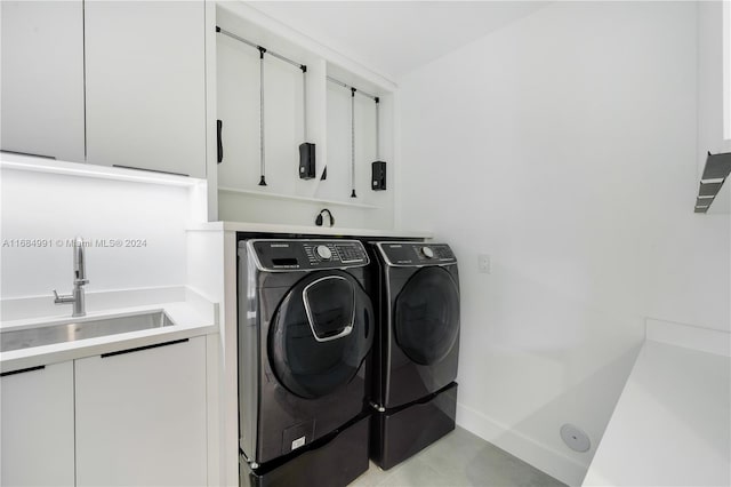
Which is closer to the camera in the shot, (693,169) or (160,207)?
(693,169)

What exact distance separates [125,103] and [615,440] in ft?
6.57

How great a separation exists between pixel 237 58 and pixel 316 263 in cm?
158

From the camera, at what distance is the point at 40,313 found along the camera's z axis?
4.83 ft

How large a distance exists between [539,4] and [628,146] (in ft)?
3.23

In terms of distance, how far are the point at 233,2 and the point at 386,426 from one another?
8.23 feet

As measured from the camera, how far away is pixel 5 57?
3.77ft

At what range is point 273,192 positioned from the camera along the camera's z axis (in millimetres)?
2207

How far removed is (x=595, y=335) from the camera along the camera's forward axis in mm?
1564

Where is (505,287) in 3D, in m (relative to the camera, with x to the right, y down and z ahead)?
(0.88, 0.28, 1.92)

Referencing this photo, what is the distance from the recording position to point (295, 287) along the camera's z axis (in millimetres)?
1313

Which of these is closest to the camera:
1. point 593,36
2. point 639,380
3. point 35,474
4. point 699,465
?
point 699,465

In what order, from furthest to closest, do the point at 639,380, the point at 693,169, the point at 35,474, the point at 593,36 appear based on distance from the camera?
1. the point at 593,36
2. the point at 693,169
3. the point at 35,474
4. the point at 639,380

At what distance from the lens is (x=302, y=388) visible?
1338mm

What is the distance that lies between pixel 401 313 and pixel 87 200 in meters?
1.76

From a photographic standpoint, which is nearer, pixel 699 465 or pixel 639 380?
pixel 699 465

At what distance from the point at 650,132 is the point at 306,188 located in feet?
6.58

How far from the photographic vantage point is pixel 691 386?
83 cm

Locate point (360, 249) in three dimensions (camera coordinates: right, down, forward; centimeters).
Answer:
(-3, 3, 161)

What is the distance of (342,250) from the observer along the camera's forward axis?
5.06ft

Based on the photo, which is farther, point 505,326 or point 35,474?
point 505,326

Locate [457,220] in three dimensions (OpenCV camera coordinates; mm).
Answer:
(656, -167, 2191)

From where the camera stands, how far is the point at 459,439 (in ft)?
6.51
